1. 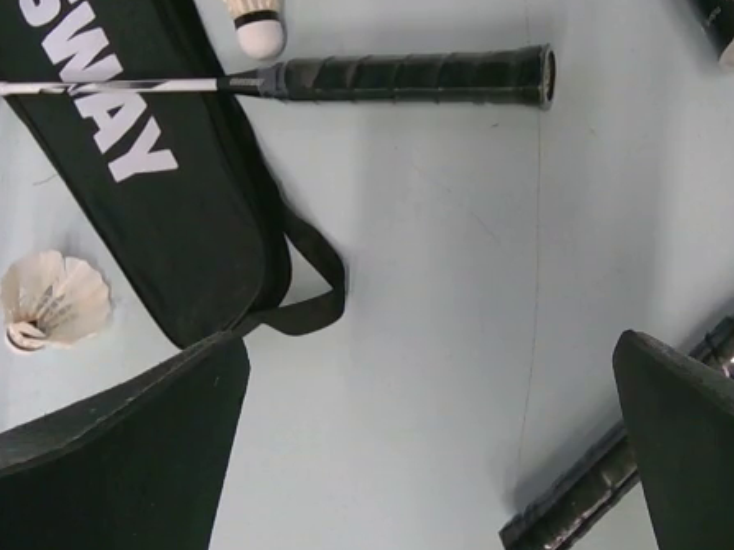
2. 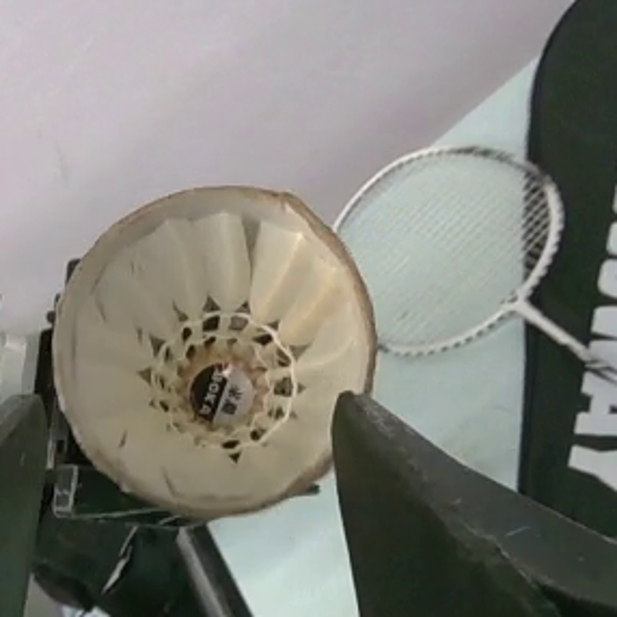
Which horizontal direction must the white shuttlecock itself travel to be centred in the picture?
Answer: right
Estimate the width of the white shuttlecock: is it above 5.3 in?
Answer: no
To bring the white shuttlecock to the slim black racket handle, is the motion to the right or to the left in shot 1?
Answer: right
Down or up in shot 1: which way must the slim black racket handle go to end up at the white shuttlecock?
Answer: down
